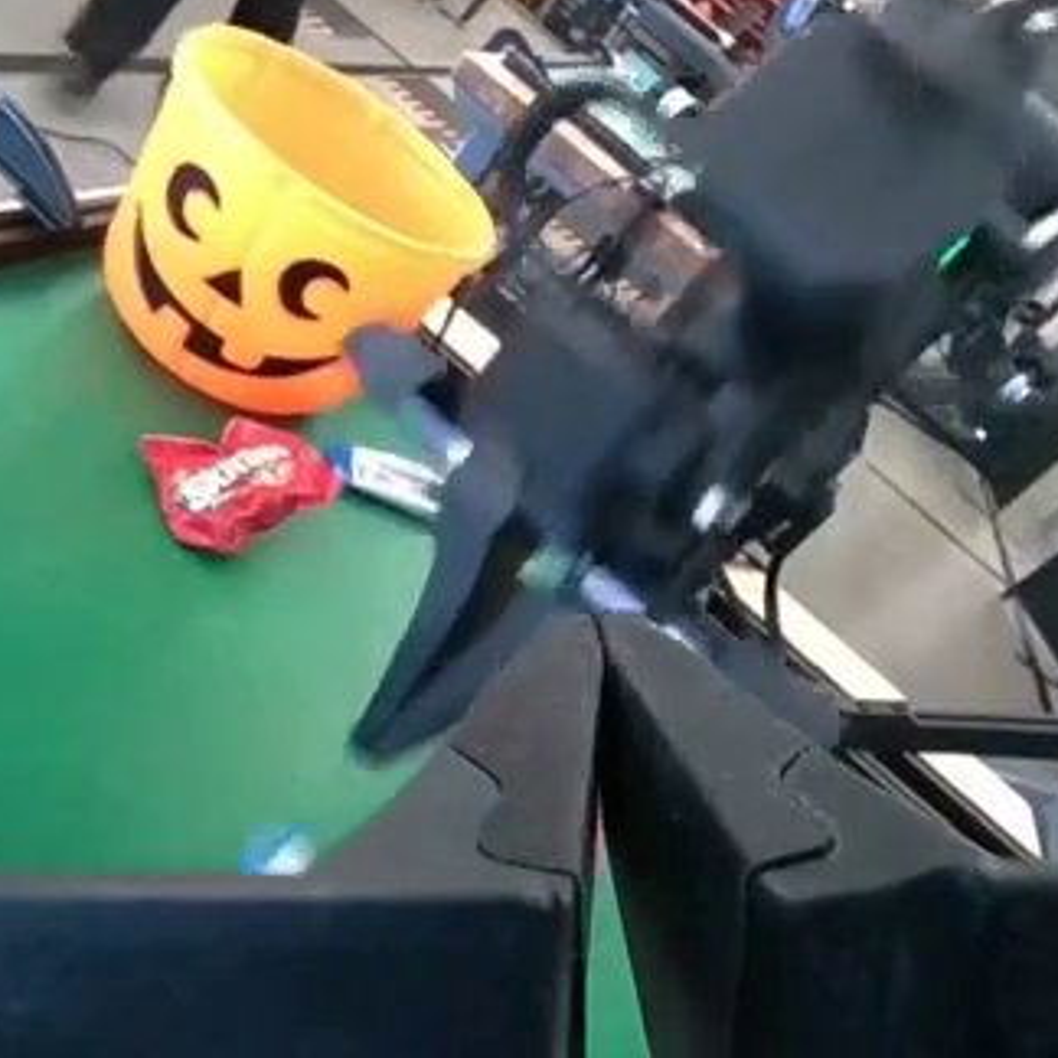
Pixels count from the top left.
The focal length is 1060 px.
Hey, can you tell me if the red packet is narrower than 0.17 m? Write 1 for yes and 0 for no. 1
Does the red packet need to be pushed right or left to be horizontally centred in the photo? right
